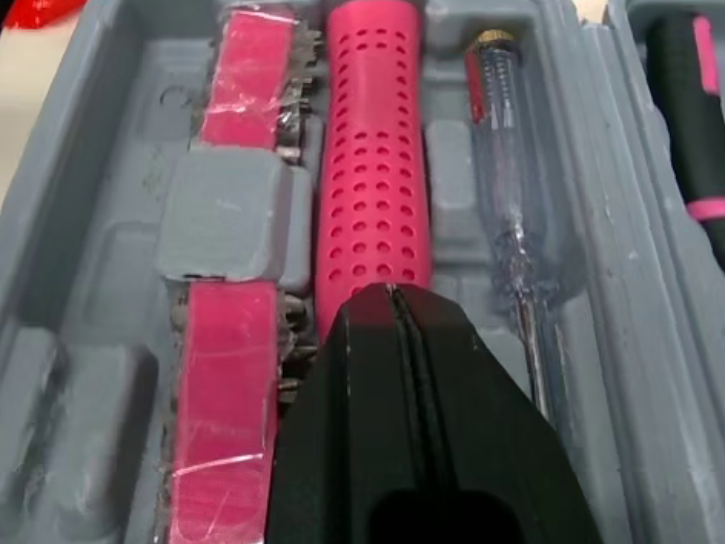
- distance from camera to the hammer at [372, 143]: 123mm
- distance from camera to the point at [280, 269]: 112mm
- distance from camera to the point at [558, 56]: 137mm
- distance from camera to the point at [711, 177]: 121mm
